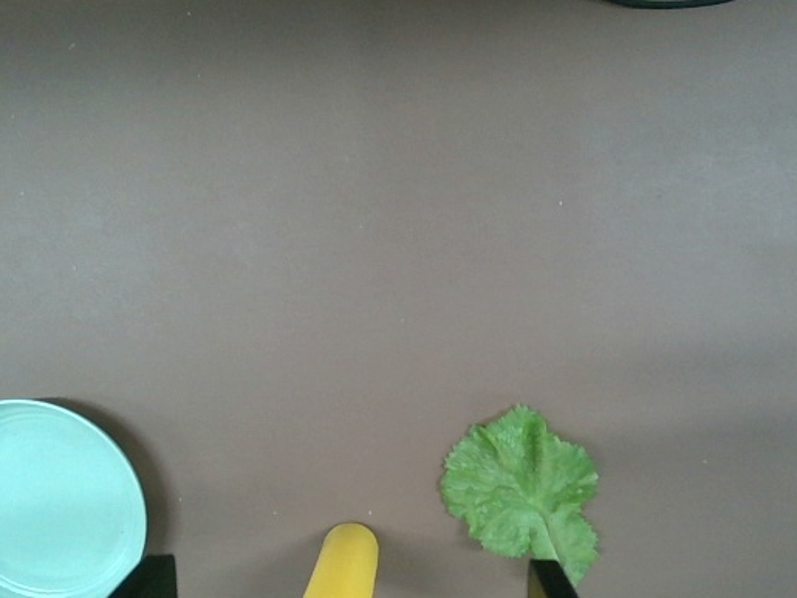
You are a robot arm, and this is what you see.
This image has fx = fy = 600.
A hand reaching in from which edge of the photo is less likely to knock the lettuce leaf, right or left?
left
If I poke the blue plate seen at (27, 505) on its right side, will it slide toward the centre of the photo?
no
